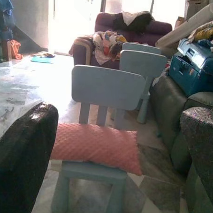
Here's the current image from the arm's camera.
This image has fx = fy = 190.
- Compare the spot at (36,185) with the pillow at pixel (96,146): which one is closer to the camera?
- the spot at (36,185)
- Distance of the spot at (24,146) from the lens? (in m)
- roughly 0.064 metres
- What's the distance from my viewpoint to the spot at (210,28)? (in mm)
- roughly 1310 millimetres
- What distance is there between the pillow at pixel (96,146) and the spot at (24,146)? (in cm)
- roughly 75.7 centimetres
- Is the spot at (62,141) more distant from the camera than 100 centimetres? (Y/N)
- N
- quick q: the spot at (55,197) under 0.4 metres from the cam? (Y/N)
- N
